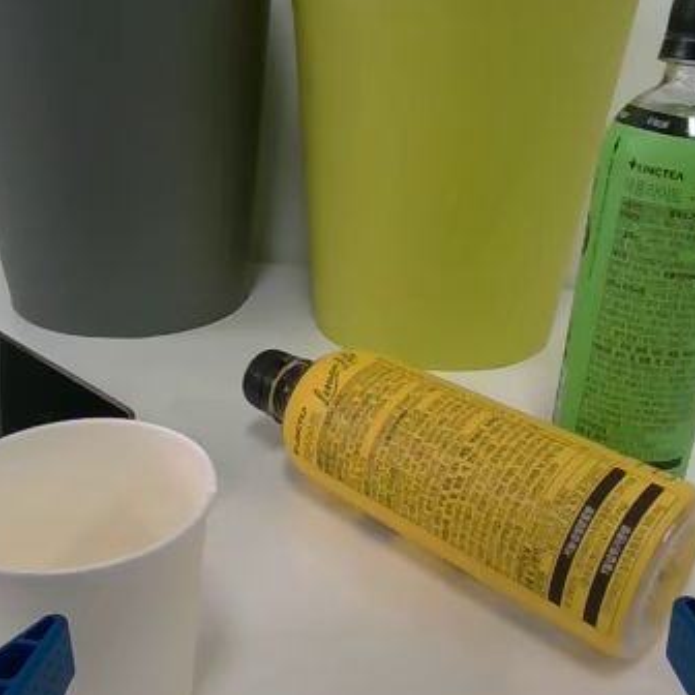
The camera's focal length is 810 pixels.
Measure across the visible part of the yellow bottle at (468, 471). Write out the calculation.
Real size ≈ 5.9 cm
Opposite edges: (430, 549), (501, 406)
Apparent size = √((501 − 430)² + (549 − 406)²) = 160 px
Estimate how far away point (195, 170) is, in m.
0.467
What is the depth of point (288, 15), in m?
0.517
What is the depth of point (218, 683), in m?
0.261
